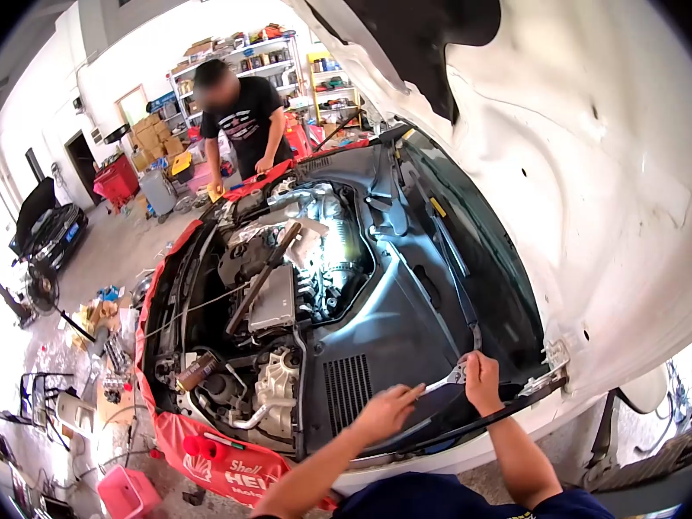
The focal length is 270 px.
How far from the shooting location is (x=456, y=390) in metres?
0.552

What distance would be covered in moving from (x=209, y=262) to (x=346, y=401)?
3.601 ft

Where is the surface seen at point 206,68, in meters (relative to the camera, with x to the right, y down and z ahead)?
(-0.747, -1.048, 1.012)

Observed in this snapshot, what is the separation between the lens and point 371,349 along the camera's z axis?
2.119 feet

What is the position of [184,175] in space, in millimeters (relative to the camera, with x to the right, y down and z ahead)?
(-2406, -1283, 3299)

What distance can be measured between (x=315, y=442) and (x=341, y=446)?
0.656 ft

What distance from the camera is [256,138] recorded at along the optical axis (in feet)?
5.012

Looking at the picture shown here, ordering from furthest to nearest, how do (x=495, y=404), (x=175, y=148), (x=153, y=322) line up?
(x=175, y=148), (x=153, y=322), (x=495, y=404)

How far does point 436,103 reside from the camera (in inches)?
22.42

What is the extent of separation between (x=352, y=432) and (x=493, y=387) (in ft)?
0.915

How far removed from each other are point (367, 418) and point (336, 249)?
60.0cm

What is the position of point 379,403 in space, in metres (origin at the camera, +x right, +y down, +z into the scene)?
(0.065, 0.278, 0.457)

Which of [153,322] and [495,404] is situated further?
[153,322]

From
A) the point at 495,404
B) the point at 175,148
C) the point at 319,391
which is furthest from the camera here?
the point at 175,148

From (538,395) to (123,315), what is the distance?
2.959 metres

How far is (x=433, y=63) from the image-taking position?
1.296 feet

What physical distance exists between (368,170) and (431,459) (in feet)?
3.900

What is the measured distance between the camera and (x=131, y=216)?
3784 mm

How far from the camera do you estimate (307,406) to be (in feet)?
1.953

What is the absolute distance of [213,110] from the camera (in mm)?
1335

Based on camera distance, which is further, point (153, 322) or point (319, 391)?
point (153, 322)

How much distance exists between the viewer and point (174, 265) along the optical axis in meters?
1.239
